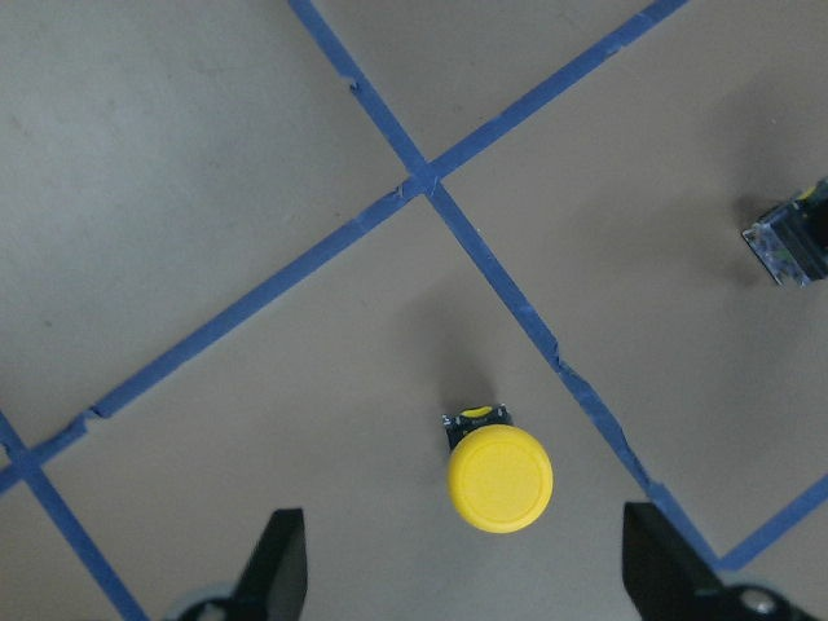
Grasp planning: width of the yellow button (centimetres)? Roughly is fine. About 4 centimeters.
